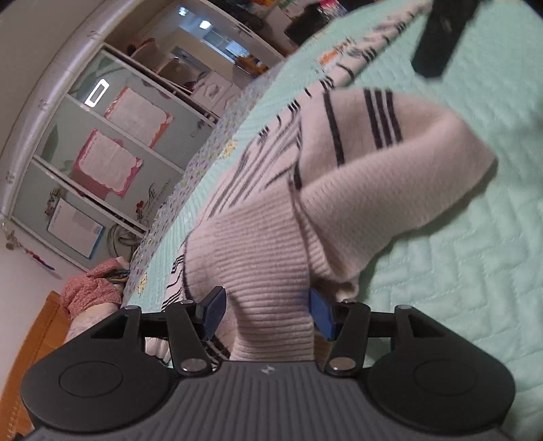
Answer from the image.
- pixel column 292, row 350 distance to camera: 0.11 m
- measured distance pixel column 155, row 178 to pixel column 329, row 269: 2.38 m
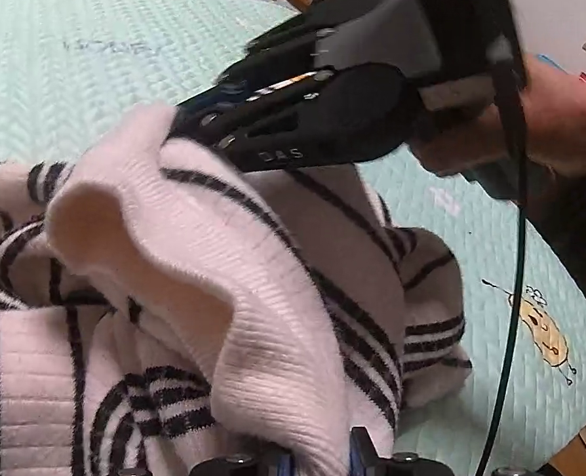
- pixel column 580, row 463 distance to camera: 1.01 m
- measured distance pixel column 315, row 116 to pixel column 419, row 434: 0.19 m
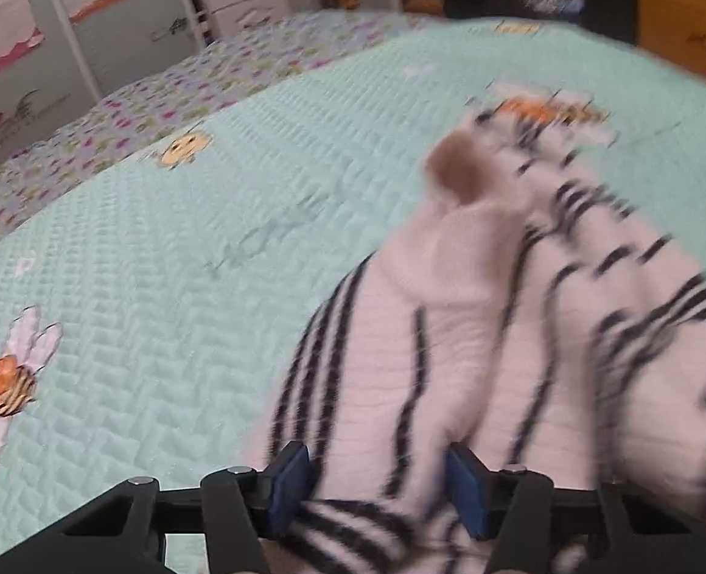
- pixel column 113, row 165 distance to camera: 0.60 m
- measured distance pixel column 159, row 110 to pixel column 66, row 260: 0.45 m
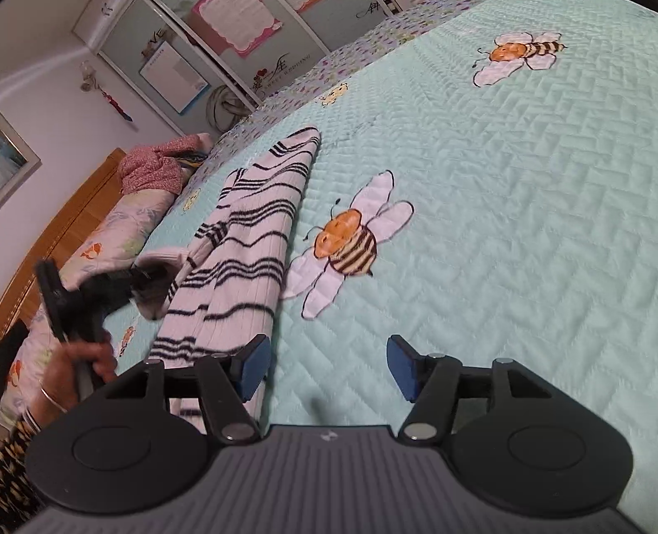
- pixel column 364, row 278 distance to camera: 0.21 m
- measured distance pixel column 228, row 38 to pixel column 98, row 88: 1.15 m
